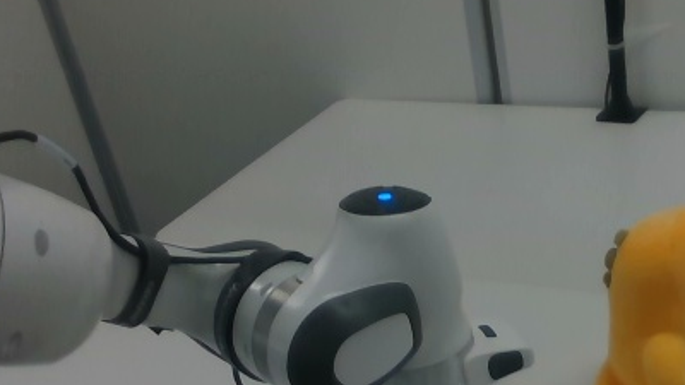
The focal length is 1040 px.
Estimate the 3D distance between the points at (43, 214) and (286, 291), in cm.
20.3
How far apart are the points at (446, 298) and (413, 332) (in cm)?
4.4
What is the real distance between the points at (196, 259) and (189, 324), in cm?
5.0
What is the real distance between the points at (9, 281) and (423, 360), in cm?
33.6
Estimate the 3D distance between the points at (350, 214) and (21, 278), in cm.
26.0
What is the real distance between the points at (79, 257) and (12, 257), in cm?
3.9
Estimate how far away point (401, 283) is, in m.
0.764
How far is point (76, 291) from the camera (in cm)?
58.1
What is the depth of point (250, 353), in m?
0.757
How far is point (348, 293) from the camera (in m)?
0.737
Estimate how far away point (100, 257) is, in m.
0.599
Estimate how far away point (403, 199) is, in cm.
76.6
